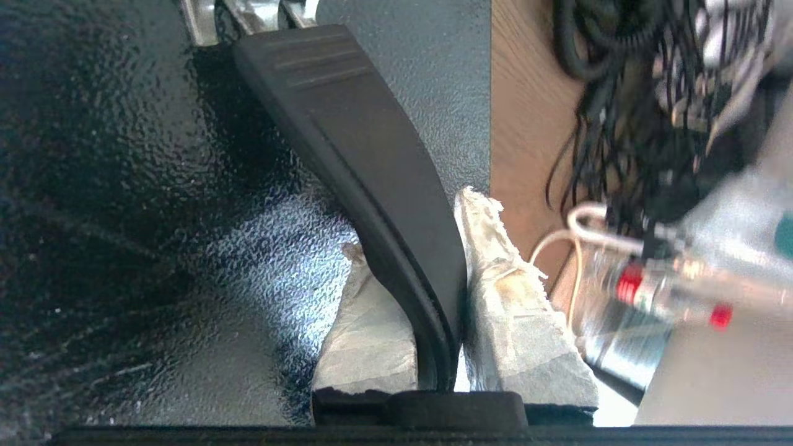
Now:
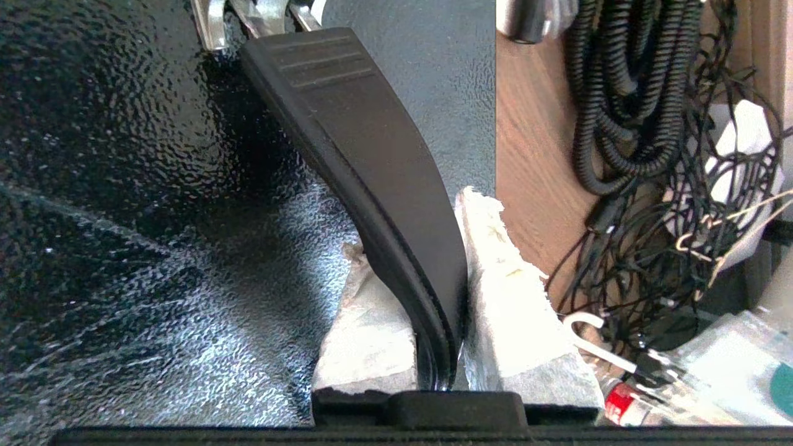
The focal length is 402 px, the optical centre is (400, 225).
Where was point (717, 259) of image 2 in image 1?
[712, 120]
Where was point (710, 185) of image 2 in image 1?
[701, 43]
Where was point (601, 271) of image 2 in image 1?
[598, 159]
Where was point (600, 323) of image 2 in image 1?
[603, 213]
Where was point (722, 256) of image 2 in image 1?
[717, 116]
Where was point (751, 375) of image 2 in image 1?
[755, 231]
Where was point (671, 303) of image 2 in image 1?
[671, 176]
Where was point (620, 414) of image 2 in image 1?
[633, 293]
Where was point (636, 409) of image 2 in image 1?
[646, 287]
